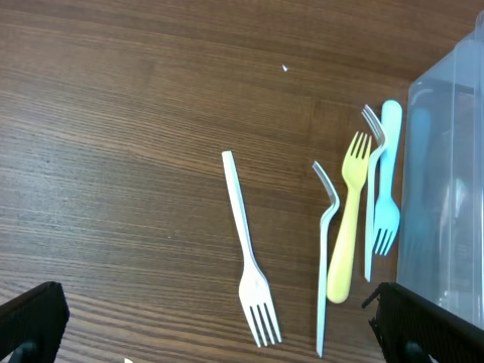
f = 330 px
Suppose each object is pasted where the other one was. Is the yellow fork at column 356, row 159 now to the left or right of the white fork at column 255, row 296?
left
If a laser dot intended for the white fork at column 255, row 296 fell on the yellow fork at column 356, row 159, would the dot be off to the right or left of where it should be?
right
